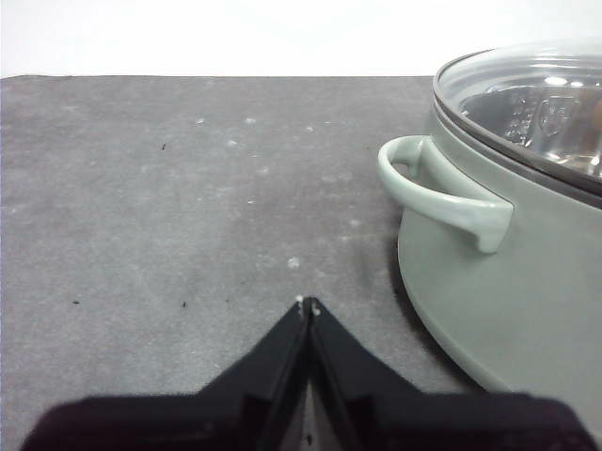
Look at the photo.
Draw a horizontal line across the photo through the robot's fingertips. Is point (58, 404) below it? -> Yes.
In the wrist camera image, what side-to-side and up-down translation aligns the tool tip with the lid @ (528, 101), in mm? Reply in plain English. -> Move 155 mm to the right and 48 mm up to align with the lid @ (528, 101).
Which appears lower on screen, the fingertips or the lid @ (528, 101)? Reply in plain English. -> The fingertips are lower in the picture.
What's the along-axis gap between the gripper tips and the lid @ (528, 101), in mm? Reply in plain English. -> It's 200 mm.
